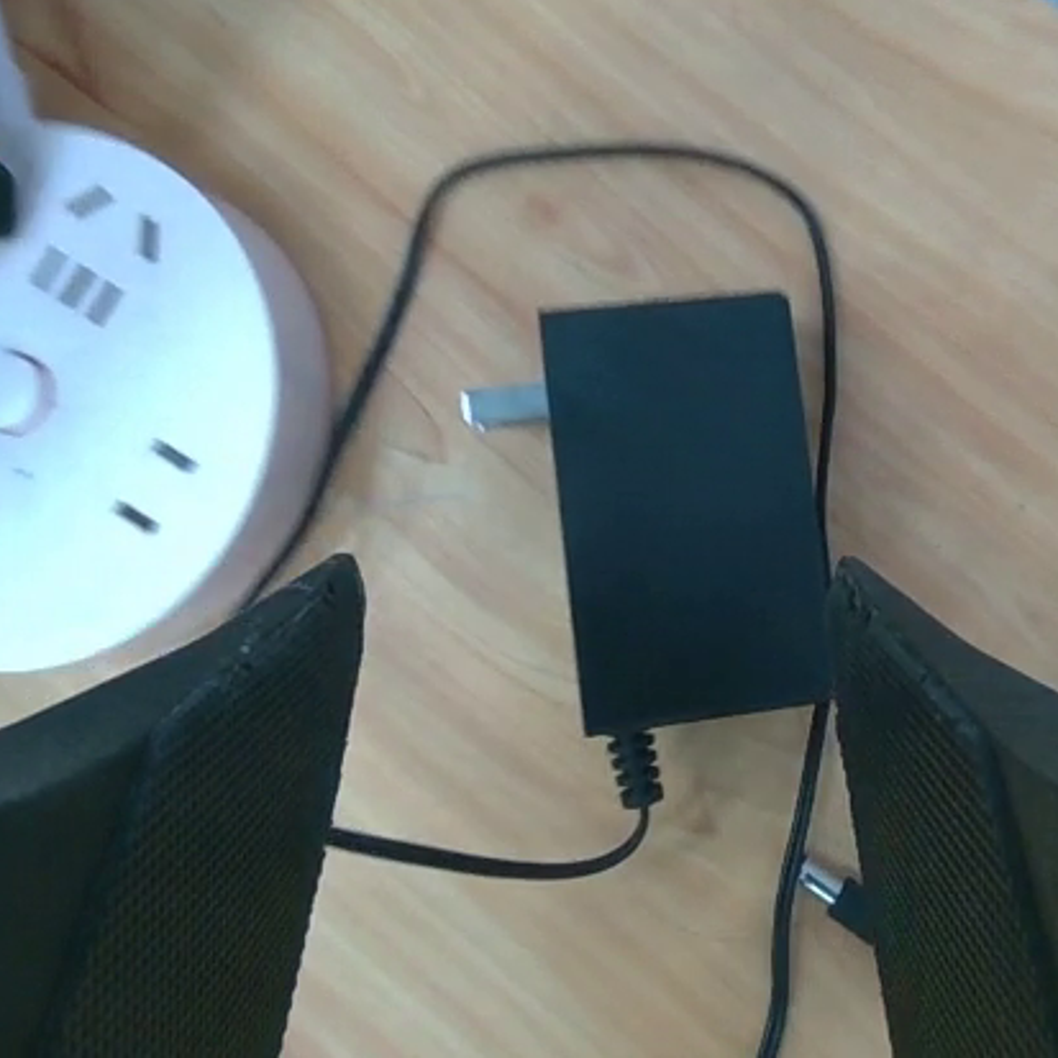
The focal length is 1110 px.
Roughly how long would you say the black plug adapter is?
7.0 cm
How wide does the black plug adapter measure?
4.2 cm
